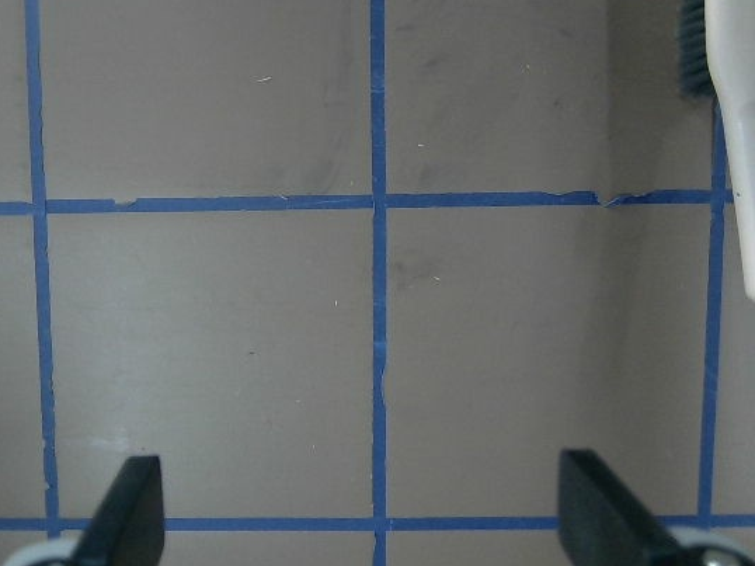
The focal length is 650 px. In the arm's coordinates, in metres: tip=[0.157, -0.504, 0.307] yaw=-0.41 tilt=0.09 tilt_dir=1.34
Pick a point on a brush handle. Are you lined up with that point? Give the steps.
Brush handle: at (734, 13)
Spot straight below the gripper: (337, 307)
Offset right in the picture ≈ 0.243 m
Offset up in the picture ≈ 0.181 m
Picture right, in the arm's axes = (cos(yaw), sin(yaw)) = (cos(-0.41), sin(-0.41)) = (0.917, -0.399)
Picture up, in the arm's axes = (-sin(yaw), cos(yaw)) = (0.399, 0.917)
Move = offset right × picture right + offset up × picture up = 0.243 × (0.917, -0.399) + 0.181 × (0.399, 0.917) = (0.295, 0.069) m
New position = tip + move = (0.157, -0.504) + (0.295, 0.069) = (0.452, -0.435) m
Distance to move = √(0.295² + 0.069²) = 0.303 m
Lined up (within 0.02 m)? 0.303 ≥ 0.02, so no
